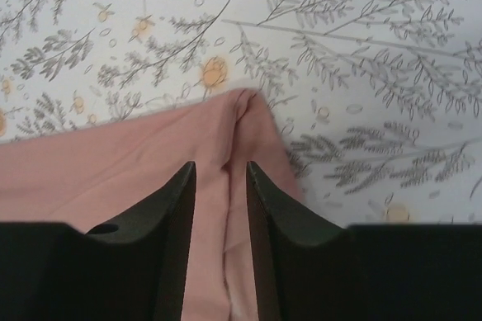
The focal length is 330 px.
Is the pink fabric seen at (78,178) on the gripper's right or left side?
left
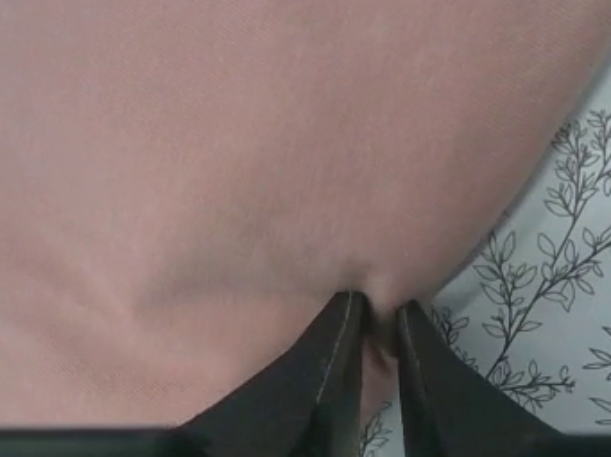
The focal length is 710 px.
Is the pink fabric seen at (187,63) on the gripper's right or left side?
left
